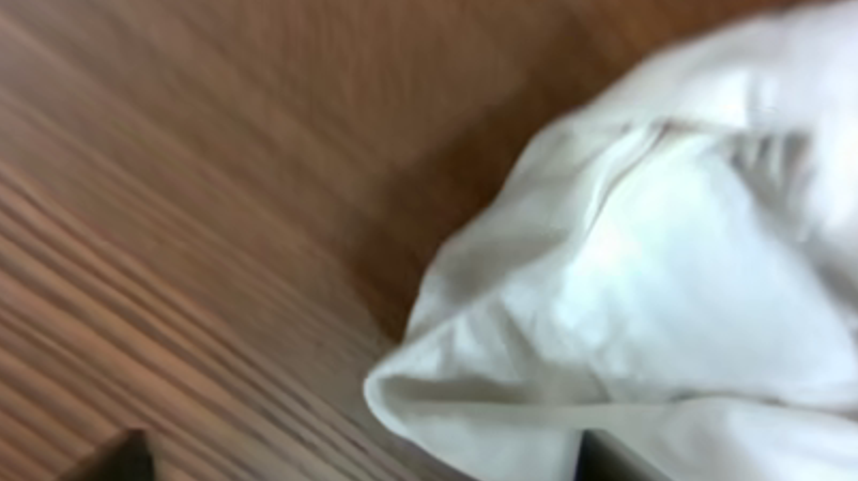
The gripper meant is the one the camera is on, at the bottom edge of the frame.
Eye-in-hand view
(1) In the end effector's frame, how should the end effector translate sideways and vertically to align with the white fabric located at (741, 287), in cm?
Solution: right 9.6 cm / down 2.2 cm
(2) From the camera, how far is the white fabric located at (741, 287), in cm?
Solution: 17.7 cm
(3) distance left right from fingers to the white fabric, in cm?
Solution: right 9.6 cm
